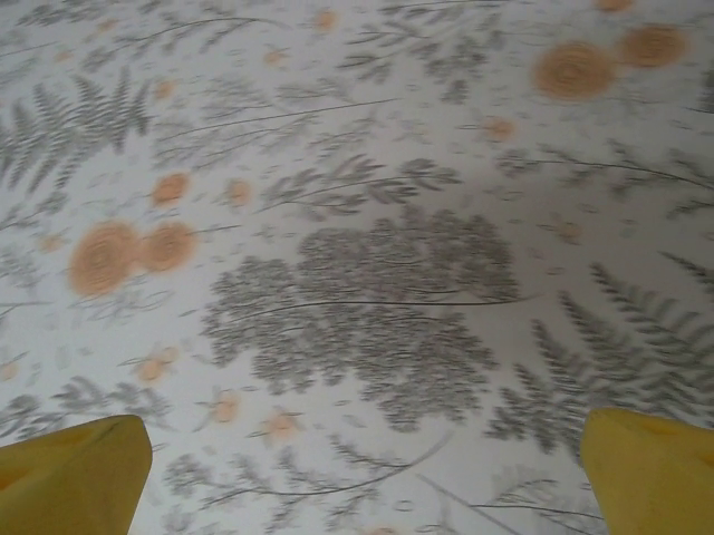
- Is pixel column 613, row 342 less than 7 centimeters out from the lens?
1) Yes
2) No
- 2
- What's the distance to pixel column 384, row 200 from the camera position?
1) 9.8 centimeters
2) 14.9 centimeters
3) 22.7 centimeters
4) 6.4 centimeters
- 3
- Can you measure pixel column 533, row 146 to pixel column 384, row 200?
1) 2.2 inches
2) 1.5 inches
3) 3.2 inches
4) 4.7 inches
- 3
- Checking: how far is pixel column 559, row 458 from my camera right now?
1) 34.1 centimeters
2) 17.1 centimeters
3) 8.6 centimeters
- 2
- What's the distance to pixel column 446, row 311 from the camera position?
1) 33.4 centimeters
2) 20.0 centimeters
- 2
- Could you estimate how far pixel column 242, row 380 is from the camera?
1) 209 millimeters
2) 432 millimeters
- 1
